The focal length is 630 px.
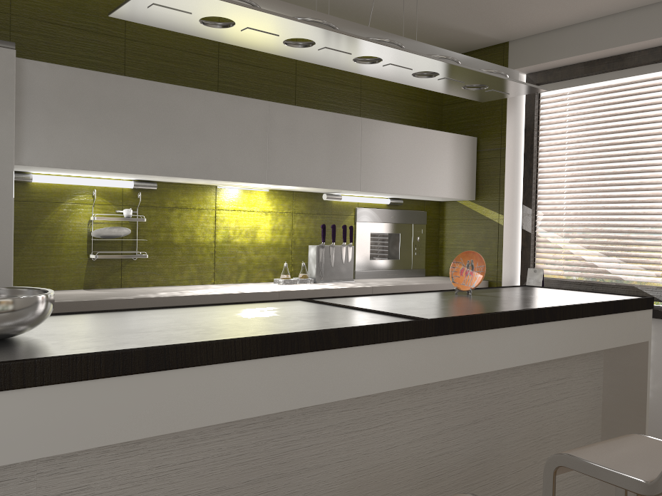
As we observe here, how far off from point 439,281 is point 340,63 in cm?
216

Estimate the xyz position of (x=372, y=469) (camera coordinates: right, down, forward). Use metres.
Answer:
(0.14, 0.72, 2.07)

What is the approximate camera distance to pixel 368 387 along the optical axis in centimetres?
177

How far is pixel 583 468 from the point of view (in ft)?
6.08

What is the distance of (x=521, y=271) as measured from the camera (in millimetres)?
4270

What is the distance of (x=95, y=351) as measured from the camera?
132 centimetres

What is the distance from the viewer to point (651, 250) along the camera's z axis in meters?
3.63

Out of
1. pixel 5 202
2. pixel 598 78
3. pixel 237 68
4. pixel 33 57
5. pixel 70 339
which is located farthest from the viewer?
pixel 598 78

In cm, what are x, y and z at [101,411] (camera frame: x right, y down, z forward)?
(-47, 34, 130)

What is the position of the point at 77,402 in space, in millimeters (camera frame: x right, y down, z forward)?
(-510, 310, 1269)

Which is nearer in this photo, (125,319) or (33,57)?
(125,319)

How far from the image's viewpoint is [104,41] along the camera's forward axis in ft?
10.1

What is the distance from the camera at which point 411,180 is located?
3.96 metres

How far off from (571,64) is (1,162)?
130 inches

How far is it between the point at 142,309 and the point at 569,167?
11.8m

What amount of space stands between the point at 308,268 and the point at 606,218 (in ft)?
6.04

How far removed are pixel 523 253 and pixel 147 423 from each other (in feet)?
11.0

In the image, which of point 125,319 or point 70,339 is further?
point 125,319

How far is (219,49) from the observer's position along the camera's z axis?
346 centimetres

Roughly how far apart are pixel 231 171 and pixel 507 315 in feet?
5.27

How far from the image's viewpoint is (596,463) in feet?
6.02

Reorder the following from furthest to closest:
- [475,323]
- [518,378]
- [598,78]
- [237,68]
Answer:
[598,78] > [237,68] > [518,378] > [475,323]

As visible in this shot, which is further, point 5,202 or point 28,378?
point 5,202
